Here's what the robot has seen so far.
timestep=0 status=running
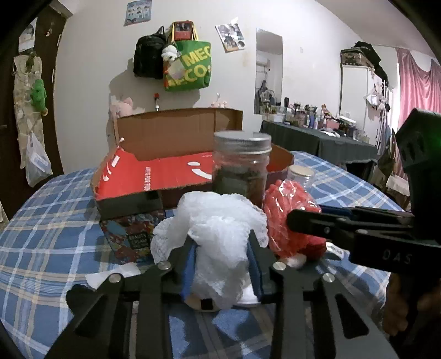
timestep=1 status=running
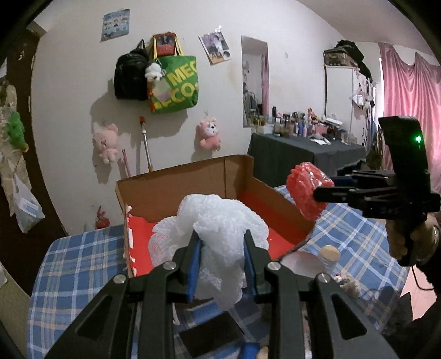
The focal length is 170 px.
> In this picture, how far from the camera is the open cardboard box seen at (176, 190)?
41.8 cm
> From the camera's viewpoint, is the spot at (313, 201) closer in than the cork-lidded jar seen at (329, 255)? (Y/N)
Y
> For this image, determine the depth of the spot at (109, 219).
118.4 cm
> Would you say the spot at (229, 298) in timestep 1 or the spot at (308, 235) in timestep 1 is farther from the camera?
the spot at (308, 235) in timestep 1
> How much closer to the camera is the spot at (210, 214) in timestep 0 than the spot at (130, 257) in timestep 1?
15.3 cm
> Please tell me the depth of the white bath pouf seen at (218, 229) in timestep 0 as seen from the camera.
10.1 cm
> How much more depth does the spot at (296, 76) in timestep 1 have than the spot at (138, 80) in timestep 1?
62.0 cm
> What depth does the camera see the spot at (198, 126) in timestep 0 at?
45.9 cm
